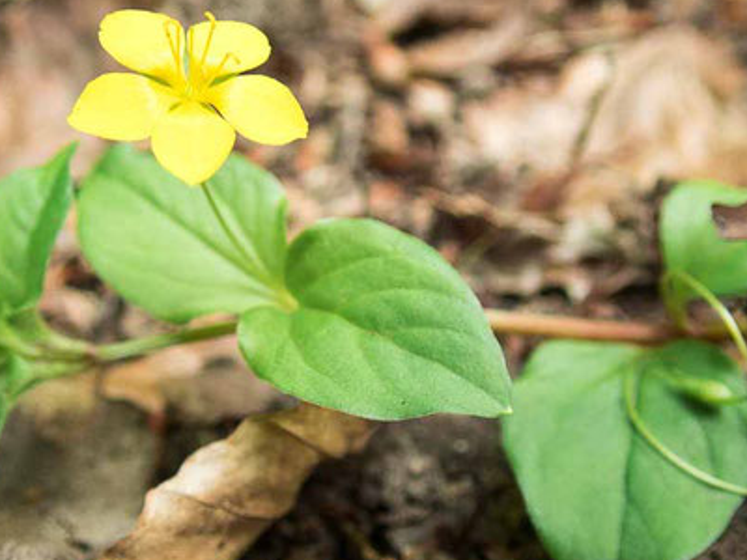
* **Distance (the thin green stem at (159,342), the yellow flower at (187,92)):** 0.7 in
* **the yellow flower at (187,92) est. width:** 0.5 in
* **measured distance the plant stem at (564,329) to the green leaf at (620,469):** 0.5 in
